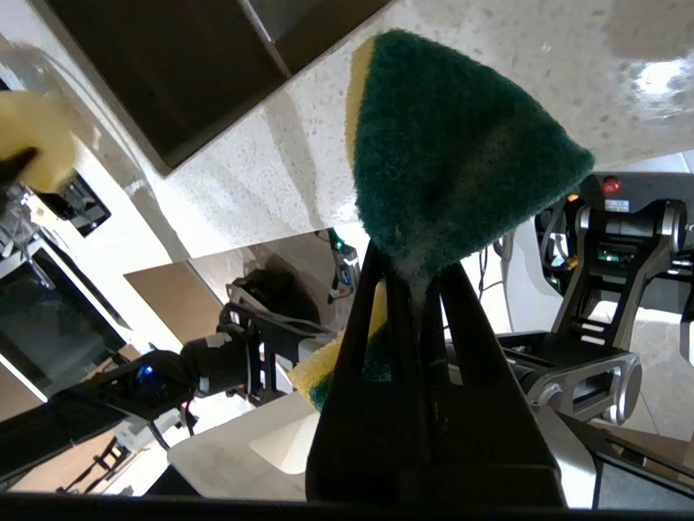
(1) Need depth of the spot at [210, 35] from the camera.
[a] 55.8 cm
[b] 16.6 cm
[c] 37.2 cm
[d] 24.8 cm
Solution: [a]
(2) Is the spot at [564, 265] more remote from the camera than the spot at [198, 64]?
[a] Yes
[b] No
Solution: [a]
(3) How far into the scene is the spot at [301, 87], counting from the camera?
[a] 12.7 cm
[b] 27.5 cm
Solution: [b]
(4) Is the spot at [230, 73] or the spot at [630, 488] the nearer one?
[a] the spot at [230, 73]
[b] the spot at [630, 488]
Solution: [b]
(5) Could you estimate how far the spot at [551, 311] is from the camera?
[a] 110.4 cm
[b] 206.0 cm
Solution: [a]
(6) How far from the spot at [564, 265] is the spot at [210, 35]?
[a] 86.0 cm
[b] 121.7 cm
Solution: [a]
